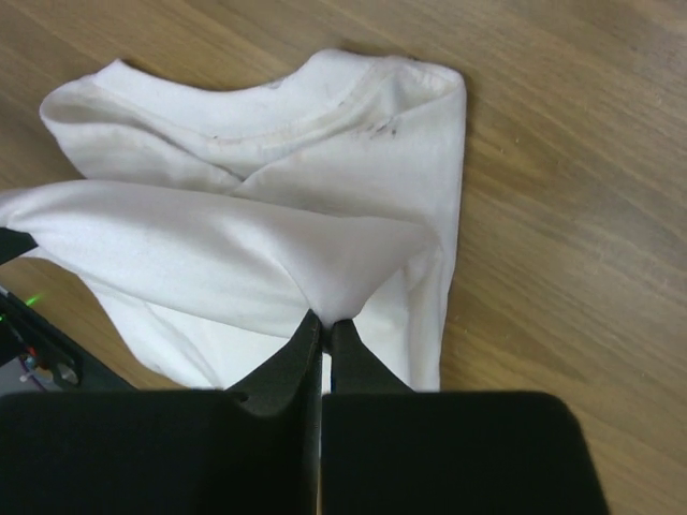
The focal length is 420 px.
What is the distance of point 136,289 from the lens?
189 mm

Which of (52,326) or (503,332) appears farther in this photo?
(52,326)

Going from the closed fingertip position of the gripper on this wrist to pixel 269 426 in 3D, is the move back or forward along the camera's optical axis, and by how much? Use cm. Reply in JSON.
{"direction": "back", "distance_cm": 10.5}

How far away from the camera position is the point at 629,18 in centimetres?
12.8

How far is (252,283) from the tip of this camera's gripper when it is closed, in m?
0.033

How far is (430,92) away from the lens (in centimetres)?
16.1

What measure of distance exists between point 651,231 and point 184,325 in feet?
0.877

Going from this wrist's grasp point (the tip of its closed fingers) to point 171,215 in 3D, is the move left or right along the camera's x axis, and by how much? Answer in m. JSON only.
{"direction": "left", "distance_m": 0.070}

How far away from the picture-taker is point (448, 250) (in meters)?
0.188

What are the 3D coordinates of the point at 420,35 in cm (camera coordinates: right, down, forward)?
(2.7, -8.3, 15.6)

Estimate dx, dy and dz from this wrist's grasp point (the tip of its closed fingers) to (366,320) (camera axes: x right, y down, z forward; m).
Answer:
(0.015, 0.008, 0.042)

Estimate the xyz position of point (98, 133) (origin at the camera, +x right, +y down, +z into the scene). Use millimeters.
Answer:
(-141, -72, 237)

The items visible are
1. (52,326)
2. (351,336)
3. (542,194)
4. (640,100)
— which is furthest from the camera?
(52,326)

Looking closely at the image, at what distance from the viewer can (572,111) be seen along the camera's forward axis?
14.7 cm

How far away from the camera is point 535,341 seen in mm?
200

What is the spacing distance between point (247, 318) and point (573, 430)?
0.495 ft

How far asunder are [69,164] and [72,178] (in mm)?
11

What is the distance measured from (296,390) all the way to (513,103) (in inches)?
5.20

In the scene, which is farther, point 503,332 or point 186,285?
point 503,332

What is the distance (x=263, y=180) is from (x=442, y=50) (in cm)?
10.0

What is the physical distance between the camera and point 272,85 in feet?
0.622

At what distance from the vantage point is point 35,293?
1.408ft

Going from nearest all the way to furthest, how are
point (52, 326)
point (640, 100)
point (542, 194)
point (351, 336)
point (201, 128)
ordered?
1. point (351, 336)
2. point (640, 100)
3. point (542, 194)
4. point (201, 128)
5. point (52, 326)

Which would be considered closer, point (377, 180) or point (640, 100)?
point (640, 100)

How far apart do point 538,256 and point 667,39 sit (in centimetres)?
8.5

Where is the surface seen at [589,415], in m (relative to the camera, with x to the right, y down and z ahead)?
(0.122, 0.078, 0.208)

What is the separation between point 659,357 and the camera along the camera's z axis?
0.583 feet
